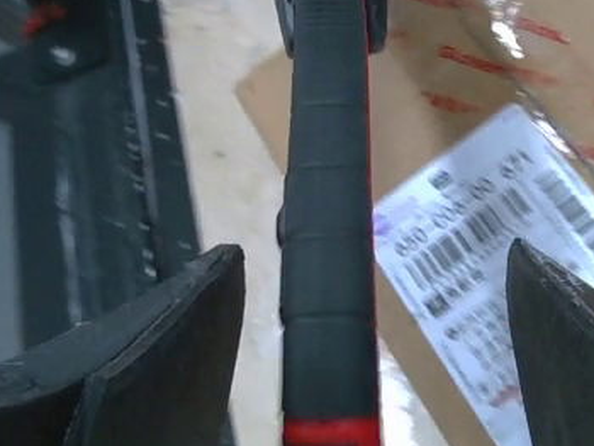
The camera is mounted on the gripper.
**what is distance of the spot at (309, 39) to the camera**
approx. 0.144 meters

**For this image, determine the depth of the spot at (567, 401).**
approx. 0.101 meters

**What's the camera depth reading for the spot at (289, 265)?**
approx. 0.117 meters

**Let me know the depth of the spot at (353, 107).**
approx. 0.133 meters

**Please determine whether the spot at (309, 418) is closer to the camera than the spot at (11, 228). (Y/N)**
Y

